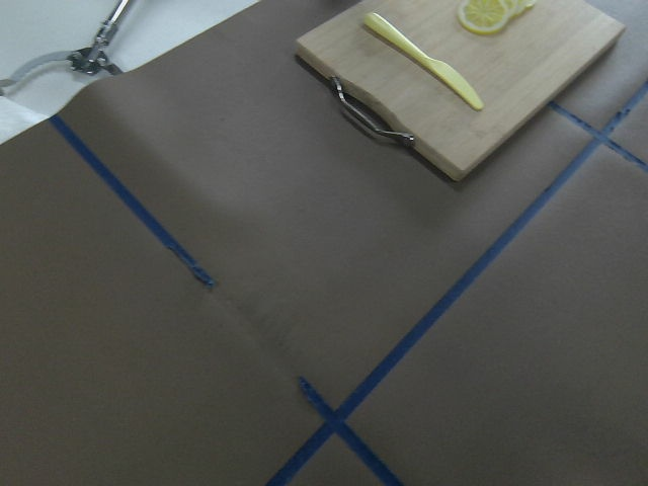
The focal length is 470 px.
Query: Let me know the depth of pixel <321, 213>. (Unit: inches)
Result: 16.6
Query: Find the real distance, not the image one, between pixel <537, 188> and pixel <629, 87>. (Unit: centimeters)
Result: 20.4
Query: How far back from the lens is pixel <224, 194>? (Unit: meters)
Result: 0.421
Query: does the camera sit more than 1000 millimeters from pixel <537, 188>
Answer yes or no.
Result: No
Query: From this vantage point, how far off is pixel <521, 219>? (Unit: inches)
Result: 17.2
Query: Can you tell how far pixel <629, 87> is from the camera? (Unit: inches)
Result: 21.0
